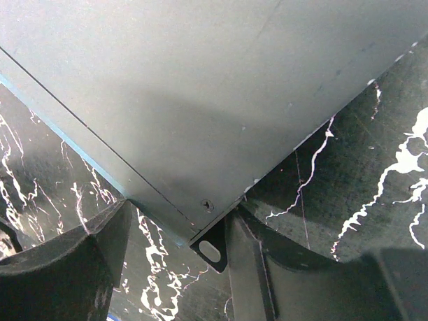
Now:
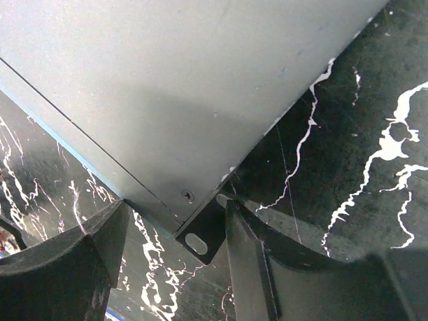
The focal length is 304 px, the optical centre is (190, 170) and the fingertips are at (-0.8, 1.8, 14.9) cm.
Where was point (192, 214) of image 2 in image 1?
[210, 223]
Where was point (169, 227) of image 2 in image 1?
[183, 235]
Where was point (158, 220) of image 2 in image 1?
[170, 226]
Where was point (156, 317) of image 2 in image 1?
[155, 320]
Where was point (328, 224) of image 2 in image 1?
[339, 233]
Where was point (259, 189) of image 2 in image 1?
[271, 197]
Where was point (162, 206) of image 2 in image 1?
[177, 213]
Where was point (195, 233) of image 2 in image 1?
[209, 241]
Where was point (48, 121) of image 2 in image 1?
[57, 121]
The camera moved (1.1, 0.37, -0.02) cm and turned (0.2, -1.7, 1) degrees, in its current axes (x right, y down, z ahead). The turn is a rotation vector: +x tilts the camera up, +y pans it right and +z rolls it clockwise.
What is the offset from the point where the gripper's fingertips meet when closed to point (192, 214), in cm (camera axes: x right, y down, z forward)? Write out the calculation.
Match in image 1: (210, 223)
Lens distortion: small
Without the rotation = (210, 223) rotated by (-0.2, 1.7, -1) degrees = (220, 224)
Shift in x = 220 - 192 = 28 px
Pixels from centre = 220 - 190 = 30 px
Depth = (focal length * move right - pixels from centre * move ahead) / shift = (304 * 1.1 - 30 * (-0.02)) / 28 = (334.4 - (-0.6)) / 28 = 335 / 28 = 12.0 cm
Right of the camera = (x - centre x) * depth / focal length = (192 - 190) * 12.0 / 304 = 0.1 cm
Down from the camera = (y - centre y) * depth / focal length = (214 - 170) * 12.0 / 304 = 1.7 cm
From the fingertips = (right, down, depth) - fingertips = (0.1, 1.7, 12.0) - (-0.8, 1.8, 14.9) = (0.9, -0.1, -2.9) cm
Between the fingers? no
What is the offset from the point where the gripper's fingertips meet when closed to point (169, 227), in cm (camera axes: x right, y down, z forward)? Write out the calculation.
Match in image 1: (183, 235)
Lens distortion: small
Without the rotation = (183, 235) rotated by (-0.2, 1.7, -1) degrees = (193, 236)
Shift in x = 193 - 169 = 24 px
Pixels from centre = 193 - 190 = 3 px
Depth = (focal length * move right - pixels from centre * move ahead) / shift = (304 * 1.1 - 3 * (-0.02)) / 24 = (334.4 - (-0.06)) / 24 = 334.46 / 24 = 13.9 cm
Right of the camera = (x - centre x) * depth / focal length = (169 - 190) * 13.9 / 304 = -1.0 cm
Down from the camera = (y - centre y) * depth / focal length = (227 - 170) * 13.9 / 304 = 2.6 cm
From the fingertips = (right, down, depth) - fingertips = (-1.0, 2.6, 13.9) - (-0.8, 1.8, 14.9) = (-0.2, 0.8, -1.0) cm
Between the fingers? yes
